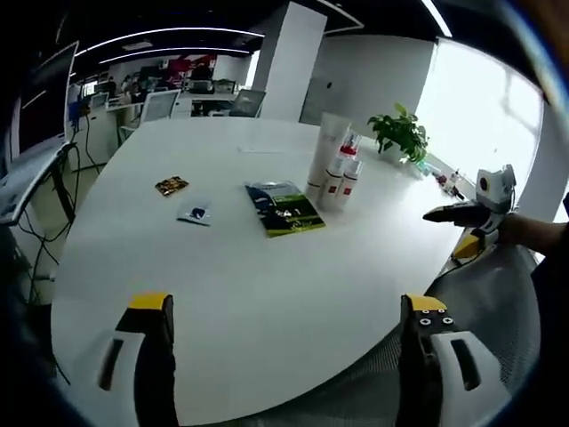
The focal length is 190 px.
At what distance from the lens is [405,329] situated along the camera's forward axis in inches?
2.53

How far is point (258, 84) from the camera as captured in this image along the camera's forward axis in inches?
99.58

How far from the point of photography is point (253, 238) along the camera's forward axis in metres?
0.28

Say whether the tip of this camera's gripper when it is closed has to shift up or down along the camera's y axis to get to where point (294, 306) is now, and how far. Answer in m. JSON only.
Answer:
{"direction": "down", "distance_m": 0.063}

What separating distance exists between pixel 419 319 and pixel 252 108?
232.9cm

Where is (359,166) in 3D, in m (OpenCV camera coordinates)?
(0.141, -0.091, 0.344)

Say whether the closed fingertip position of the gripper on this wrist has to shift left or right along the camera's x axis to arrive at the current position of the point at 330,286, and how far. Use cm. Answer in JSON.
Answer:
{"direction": "right", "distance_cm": 6.1}

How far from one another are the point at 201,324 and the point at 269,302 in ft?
0.28

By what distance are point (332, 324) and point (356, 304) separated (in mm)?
50

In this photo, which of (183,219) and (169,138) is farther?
(169,138)

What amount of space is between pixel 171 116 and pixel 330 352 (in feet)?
6.95

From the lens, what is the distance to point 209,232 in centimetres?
27.1

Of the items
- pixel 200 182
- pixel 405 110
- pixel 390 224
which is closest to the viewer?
pixel 200 182

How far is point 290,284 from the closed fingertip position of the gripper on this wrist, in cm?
11.8

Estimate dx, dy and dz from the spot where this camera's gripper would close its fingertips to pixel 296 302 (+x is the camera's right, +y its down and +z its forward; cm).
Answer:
(1.3, 6.0, 8.9)

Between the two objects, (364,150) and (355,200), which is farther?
(364,150)

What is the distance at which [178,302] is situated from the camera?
0.17 metres

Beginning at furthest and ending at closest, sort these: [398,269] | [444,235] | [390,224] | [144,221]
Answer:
[444,235], [390,224], [398,269], [144,221]

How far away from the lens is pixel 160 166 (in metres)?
0.39

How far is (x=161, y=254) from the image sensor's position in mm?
214

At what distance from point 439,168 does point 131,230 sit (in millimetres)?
2641

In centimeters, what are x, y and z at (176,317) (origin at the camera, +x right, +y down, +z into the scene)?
(-12.5, 11.6, 15.9)

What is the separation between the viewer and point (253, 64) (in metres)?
3.83

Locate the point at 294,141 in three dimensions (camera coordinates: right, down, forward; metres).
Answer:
(0.027, -0.301, 0.757)

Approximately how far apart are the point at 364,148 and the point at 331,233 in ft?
3.13

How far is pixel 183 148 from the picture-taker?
0.50 metres

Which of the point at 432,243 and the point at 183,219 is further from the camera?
the point at 432,243
